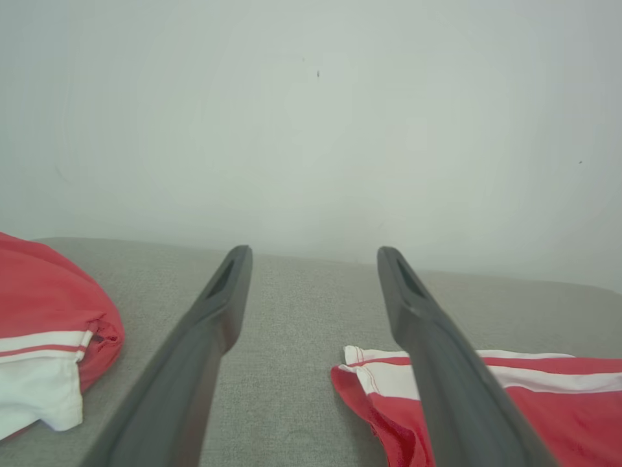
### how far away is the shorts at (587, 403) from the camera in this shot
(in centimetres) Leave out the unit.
26.6

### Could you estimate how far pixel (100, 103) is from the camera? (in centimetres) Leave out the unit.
47.0

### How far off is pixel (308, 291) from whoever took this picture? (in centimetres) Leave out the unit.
37.8

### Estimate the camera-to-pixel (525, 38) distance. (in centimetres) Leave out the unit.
52.5

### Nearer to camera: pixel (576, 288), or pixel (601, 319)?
pixel (601, 319)

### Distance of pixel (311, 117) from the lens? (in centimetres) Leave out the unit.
52.7

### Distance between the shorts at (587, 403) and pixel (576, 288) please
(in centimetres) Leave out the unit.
39.3

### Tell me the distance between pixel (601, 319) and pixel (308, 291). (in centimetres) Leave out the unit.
46.3

